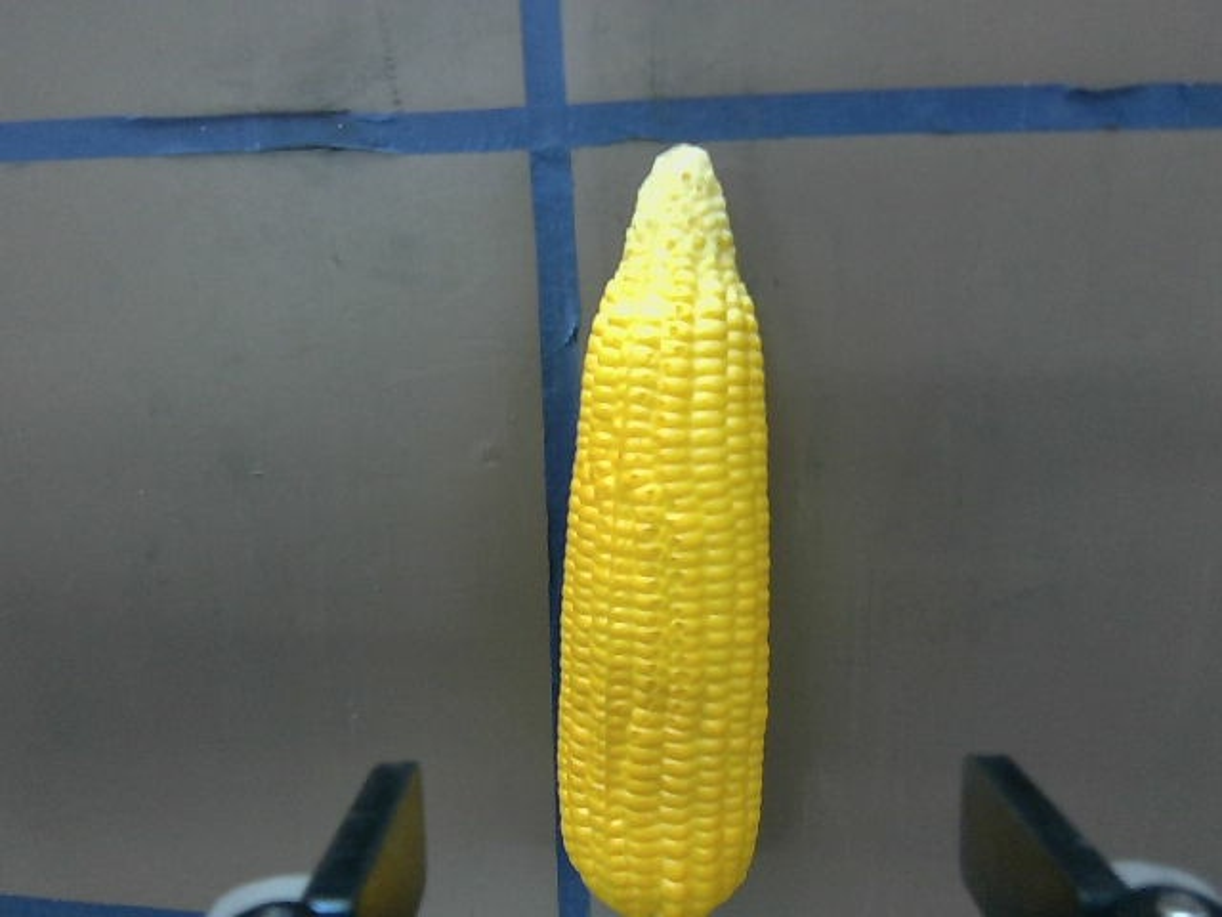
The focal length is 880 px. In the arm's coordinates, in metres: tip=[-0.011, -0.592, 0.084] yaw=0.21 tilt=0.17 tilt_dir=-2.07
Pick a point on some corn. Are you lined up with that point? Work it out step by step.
Corn: at (663, 616)
Where the gripper would land: (689, 681)
Error right in the picture ≈ -0.007 m
Error up in the picture ≈ 0.015 m
Picture right, in the arm's axes = (cos(yaw), sin(yaw)) = (cos(0.21), sin(0.21)) = (0.978, 0.208)
Picture up, in the arm's axes = (-sin(yaw), cos(yaw)) = (-0.208, 0.978)
Move = error right × picture right + error up × picture up = -0.007 × (0.978, 0.208) + 0.015 × (-0.208, 0.978) = (-0.010, 0.013) m
Target = tip + move = (-0.011, -0.592) + (-0.010, 0.013) = (-0.021, -0.579) m
Distance to move = √((-0.010)² + 0.013²) = 0.016 m
Lined up (within 0.02 m)? 0.016 < 0.02, so yes
